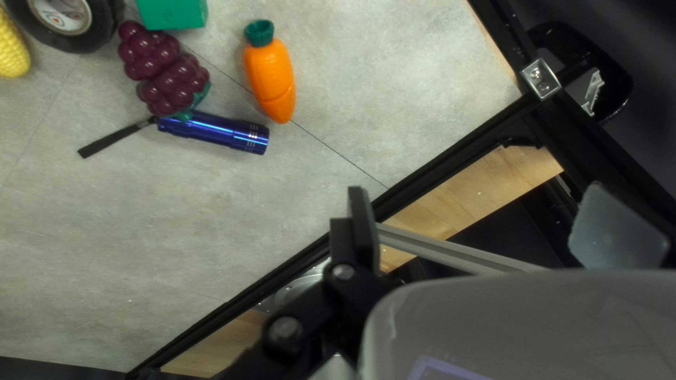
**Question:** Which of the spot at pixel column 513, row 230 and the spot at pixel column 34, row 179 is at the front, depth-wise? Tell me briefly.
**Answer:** That's the spot at pixel column 34, row 179.

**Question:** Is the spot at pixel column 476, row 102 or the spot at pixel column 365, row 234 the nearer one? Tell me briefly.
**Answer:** The spot at pixel column 365, row 234 is closest.

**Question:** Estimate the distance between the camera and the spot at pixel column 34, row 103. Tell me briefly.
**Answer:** Somewhere near 0.293 m.

